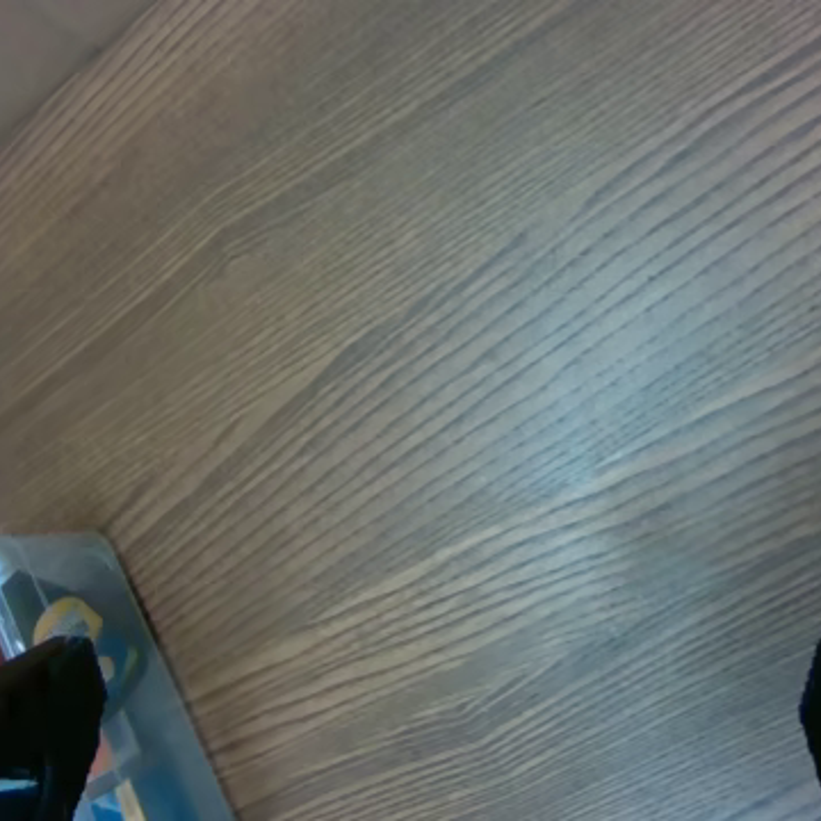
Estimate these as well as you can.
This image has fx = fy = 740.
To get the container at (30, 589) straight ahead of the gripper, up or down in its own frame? Down.
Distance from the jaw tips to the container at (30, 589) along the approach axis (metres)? Approximately 0.236 metres.
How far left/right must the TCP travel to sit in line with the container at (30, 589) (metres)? 0.217 metres to the left.
